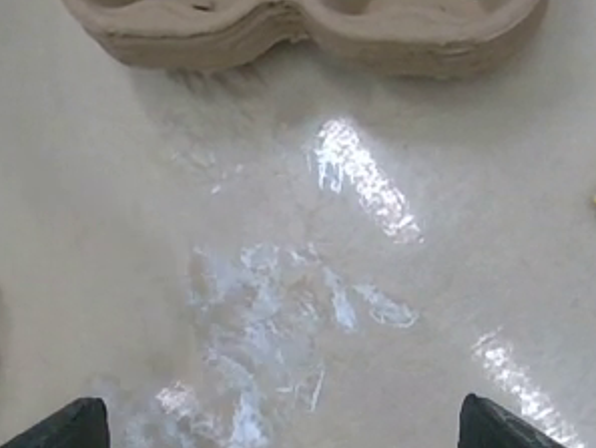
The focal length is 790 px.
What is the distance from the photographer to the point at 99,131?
0.43 m

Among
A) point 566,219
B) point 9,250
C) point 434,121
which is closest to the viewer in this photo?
point 566,219

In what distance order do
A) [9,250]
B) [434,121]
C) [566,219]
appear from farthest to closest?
[9,250], [434,121], [566,219]

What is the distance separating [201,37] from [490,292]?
0.561 feet

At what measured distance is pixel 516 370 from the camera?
1.152 ft

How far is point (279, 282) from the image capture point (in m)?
0.39

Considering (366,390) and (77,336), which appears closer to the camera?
(366,390)

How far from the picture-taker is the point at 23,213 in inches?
16.86

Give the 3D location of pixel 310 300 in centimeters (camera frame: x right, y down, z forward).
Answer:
(0.6, 3.7, 38.1)

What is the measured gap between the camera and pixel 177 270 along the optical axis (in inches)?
15.74

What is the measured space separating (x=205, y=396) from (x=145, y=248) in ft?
0.27

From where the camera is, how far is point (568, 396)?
34.3 centimetres

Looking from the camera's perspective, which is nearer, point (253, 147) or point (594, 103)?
point (594, 103)

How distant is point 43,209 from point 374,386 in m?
0.20

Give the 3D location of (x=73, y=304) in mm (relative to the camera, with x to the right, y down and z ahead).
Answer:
(-118, 42, 409)

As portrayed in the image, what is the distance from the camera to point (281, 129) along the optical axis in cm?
40.4

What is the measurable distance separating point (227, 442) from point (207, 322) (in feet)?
0.20

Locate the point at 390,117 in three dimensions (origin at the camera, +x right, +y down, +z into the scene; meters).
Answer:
(0.045, -0.051, 0.393)

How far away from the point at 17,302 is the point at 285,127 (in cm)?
17.0

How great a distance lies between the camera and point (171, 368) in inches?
15.30

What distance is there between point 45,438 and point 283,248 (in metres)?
0.28

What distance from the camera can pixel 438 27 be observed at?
0.32 metres

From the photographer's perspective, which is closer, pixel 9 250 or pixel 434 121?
pixel 434 121
